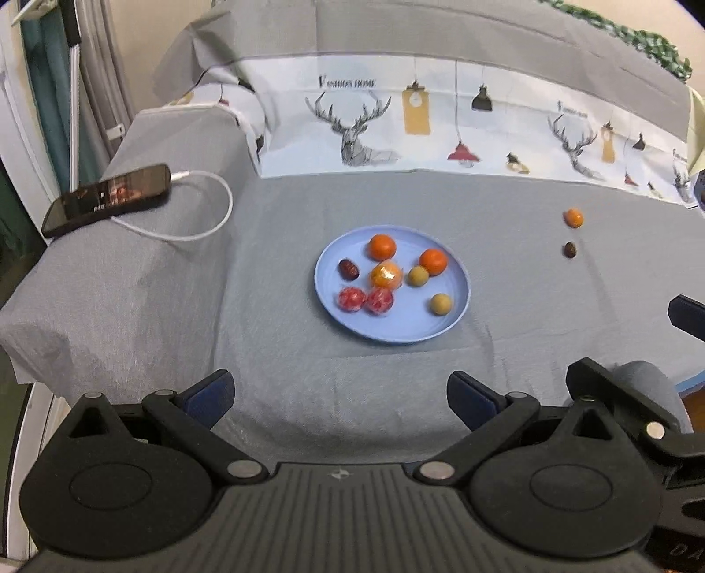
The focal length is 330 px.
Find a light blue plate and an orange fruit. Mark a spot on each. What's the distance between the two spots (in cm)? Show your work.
Light blue plate: pixel (410, 321), depth ≈ 39.1 cm
Orange fruit: pixel (434, 259), depth ≈ 42.9 cm
Gap across the image ≈ 8.9 cm
Depth gap = 42.9 - 39.1 = 3.8 cm
Total distance = sqrt(gap across the image^2 + depth gap^2) = sqrt(8.9^2 + 3.8^2) = 9.7 cm
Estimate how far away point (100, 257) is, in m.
0.244
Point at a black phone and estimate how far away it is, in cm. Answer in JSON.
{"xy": [140, 190], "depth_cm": 29.2}
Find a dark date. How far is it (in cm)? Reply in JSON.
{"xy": [348, 269], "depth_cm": 42.7}
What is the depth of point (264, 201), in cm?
55.7
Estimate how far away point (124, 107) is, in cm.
72.4
